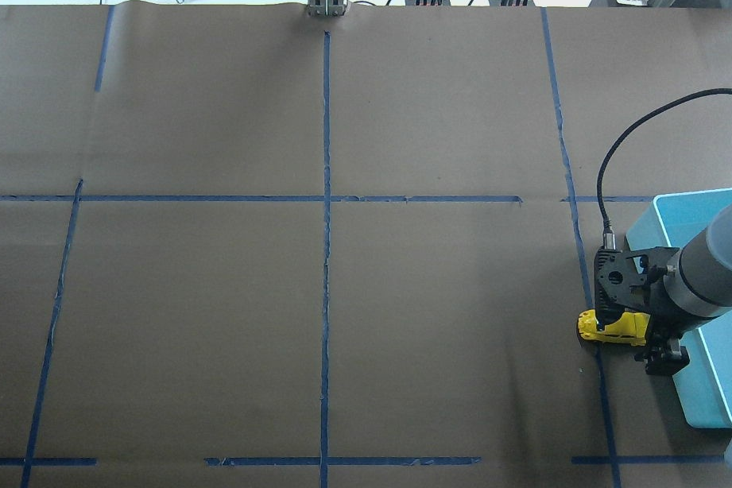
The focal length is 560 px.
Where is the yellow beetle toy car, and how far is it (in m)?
(629, 329), 0.787 m
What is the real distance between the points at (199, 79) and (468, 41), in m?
0.492
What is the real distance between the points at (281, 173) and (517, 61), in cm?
47.5
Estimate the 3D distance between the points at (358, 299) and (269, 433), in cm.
23.1
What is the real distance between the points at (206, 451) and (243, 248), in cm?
30.2
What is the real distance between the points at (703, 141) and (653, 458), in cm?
54.2
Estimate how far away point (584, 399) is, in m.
0.789
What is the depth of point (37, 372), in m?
0.795
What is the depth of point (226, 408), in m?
0.782
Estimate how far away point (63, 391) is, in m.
0.789
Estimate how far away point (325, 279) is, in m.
0.851
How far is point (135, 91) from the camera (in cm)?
96.9
